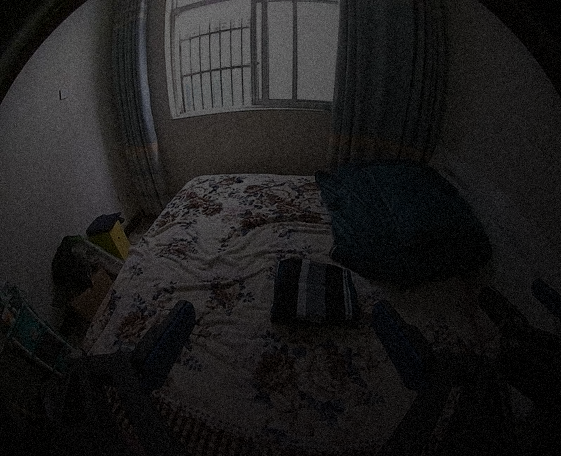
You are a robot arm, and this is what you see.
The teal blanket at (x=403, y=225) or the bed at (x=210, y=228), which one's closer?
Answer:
The teal blanket
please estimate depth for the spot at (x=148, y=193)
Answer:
1.83 meters
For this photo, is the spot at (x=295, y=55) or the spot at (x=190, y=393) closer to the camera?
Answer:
The spot at (x=190, y=393)
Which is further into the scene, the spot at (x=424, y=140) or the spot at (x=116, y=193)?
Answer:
The spot at (x=116, y=193)
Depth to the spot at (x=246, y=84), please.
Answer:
1.51 meters
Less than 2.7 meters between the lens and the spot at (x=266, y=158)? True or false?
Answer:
True
